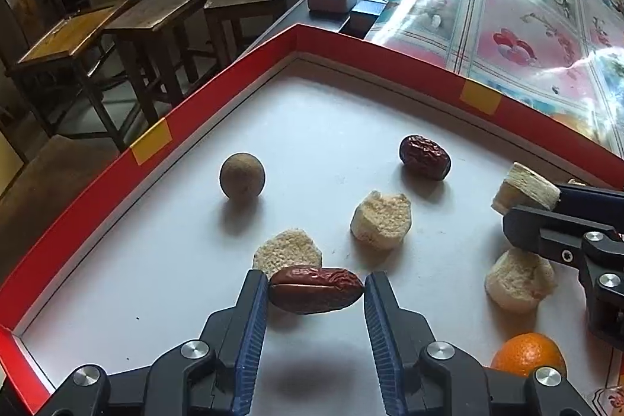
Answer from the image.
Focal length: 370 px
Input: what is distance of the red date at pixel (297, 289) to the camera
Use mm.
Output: About 113 millimetres.
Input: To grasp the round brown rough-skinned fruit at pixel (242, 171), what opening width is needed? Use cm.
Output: About 2.1 centimetres.
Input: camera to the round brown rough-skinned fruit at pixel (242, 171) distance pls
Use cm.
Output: About 16.0 centimetres.
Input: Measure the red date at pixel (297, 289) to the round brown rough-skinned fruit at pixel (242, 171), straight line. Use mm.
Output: About 68 millimetres.
